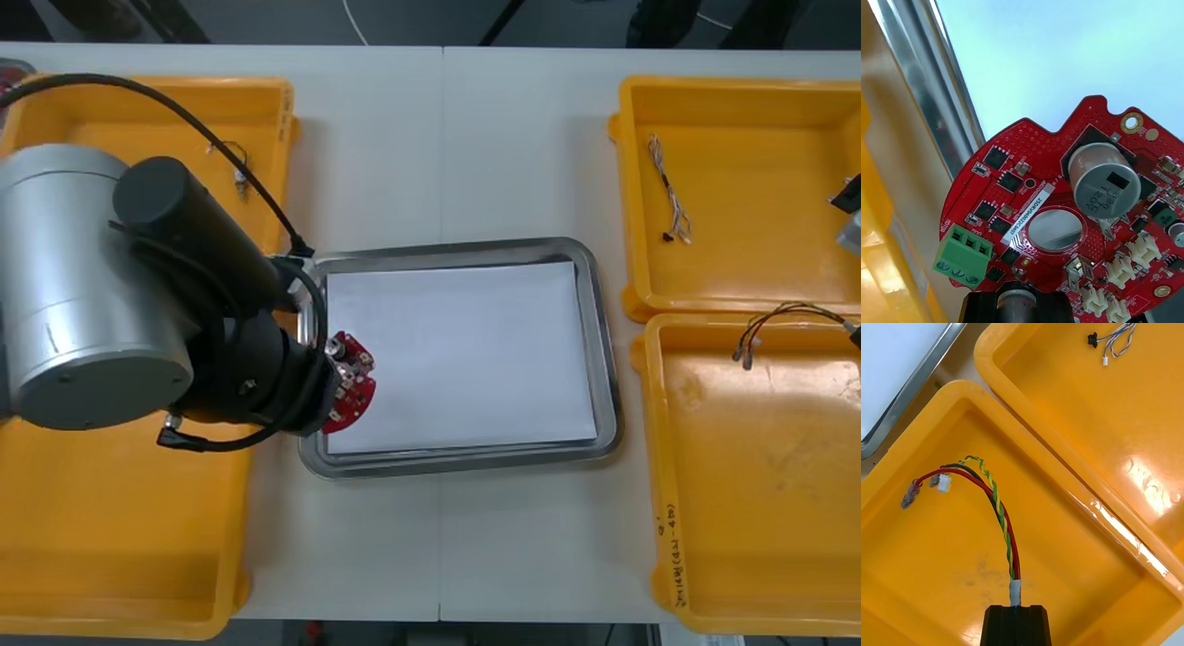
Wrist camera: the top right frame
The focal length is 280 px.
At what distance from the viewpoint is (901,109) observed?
0.182 m

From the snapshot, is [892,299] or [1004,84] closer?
[892,299]

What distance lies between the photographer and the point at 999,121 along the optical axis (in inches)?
7.71

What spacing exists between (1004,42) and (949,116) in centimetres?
5.8

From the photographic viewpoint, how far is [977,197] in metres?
0.101

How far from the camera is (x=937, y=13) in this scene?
0.536 feet

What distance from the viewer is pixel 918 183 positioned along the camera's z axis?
0.666ft

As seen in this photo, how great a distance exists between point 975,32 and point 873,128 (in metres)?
0.090

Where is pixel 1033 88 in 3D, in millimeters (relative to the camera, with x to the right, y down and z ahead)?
(7, -49, 192)

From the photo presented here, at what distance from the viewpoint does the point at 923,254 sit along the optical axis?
226 millimetres

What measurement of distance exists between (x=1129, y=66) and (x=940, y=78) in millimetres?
128

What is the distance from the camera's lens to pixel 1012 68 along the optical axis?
0.184 meters

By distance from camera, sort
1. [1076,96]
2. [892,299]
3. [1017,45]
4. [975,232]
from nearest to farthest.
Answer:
[975,232] < [892,299] < [1017,45] < [1076,96]

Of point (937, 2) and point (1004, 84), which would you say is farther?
point (1004, 84)

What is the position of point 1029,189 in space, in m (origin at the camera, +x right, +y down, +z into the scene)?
(0.002, 0.010, 0.100)

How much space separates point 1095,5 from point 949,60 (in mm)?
97

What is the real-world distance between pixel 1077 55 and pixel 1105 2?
0.035 metres

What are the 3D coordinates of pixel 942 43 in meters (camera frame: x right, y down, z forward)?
(-0.048, -0.070, 0.168)

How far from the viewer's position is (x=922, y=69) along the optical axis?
149 mm

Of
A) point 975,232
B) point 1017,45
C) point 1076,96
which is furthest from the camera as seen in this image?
point 1076,96

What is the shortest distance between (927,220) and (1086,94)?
0.493 ft

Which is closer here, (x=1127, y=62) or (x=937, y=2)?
(x=937, y=2)

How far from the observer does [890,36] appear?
138mm
